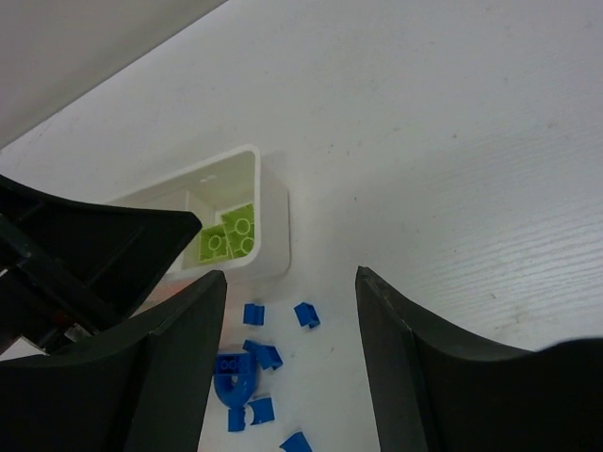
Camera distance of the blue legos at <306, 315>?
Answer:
Roughly 27.1 centimetres.
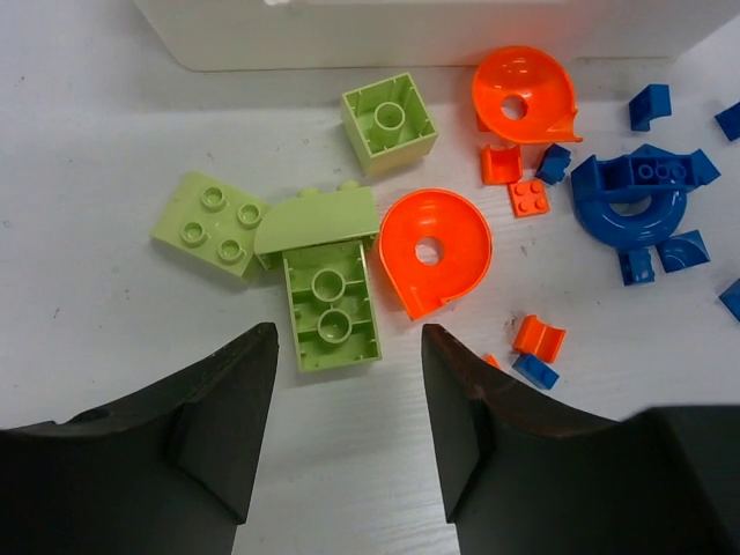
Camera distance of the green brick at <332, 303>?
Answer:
Roughly 17.4 centimetres.
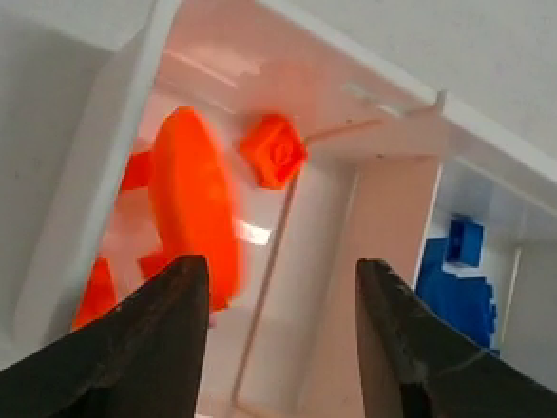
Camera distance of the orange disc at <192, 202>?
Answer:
Roughly 18.7 centimetres.
